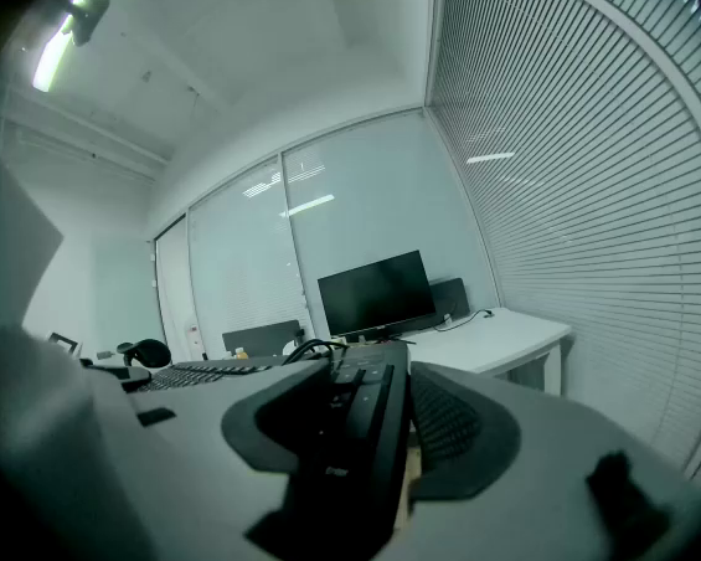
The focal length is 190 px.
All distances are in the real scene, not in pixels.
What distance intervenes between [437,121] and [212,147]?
2.37 metres

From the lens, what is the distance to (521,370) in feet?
1.82

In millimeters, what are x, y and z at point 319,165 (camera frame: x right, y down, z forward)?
(-256, -889, 1314)

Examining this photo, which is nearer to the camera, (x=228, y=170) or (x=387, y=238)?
(x=387, y=238)

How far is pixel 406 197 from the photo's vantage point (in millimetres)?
1156

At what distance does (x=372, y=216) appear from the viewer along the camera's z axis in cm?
121.2

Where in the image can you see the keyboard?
[355, 418]

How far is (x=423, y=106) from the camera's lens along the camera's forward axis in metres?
1.08

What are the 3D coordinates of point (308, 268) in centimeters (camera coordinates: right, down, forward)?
(-30.0, -8.2, 132.3)

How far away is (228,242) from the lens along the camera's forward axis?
153.4cm

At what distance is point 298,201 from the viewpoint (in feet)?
4.45

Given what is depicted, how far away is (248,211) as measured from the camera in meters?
1.48

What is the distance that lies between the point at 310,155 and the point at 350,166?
37.5 centimetres

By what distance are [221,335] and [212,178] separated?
62.72 inches

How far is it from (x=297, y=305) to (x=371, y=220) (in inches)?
31.20

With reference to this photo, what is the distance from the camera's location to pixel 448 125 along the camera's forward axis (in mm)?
963

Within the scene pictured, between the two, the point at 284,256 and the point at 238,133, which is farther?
the point at 238,133

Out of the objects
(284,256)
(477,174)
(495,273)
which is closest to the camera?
(477,174)
